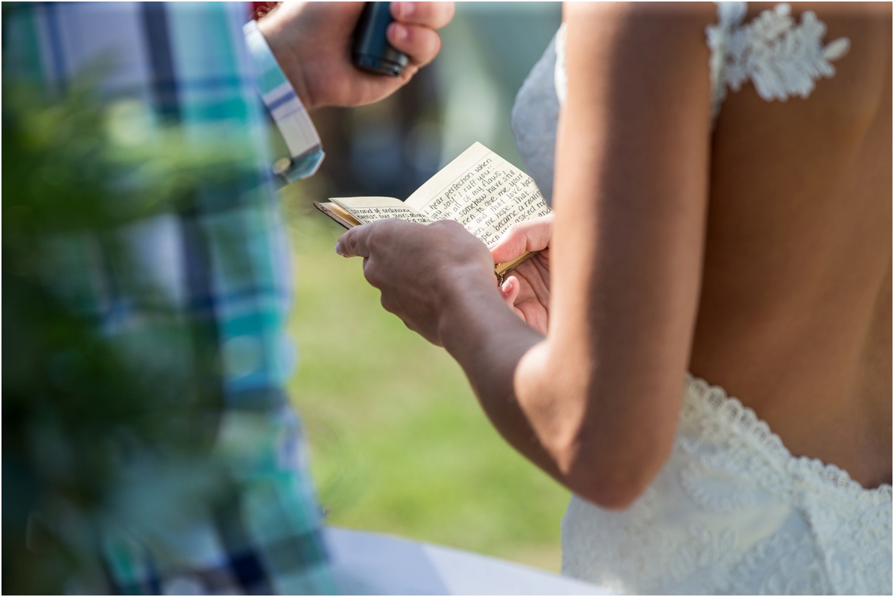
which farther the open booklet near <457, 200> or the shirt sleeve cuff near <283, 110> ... shirt sleeve cuff
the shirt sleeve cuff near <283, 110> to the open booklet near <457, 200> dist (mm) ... 249
